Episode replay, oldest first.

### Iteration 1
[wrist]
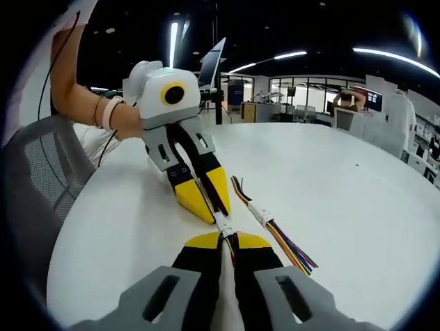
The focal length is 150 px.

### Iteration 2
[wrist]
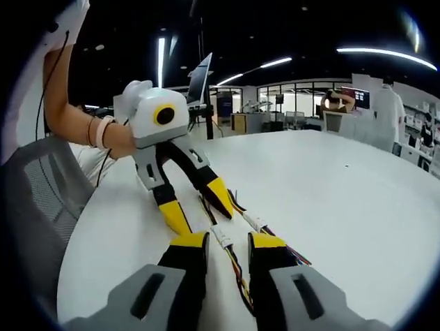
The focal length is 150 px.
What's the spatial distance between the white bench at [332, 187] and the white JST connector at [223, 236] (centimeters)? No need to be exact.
22 centimeters
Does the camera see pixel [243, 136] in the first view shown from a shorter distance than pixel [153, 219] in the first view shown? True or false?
False
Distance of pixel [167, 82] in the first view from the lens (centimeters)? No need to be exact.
13 centimeters
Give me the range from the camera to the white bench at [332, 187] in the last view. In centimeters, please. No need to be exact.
21 centimeters
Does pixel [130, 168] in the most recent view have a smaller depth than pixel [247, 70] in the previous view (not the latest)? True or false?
True
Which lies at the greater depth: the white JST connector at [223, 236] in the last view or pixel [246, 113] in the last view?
Pixel [246, 113] in the last view
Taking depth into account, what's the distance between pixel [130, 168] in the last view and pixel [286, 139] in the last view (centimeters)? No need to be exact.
62 centimeters
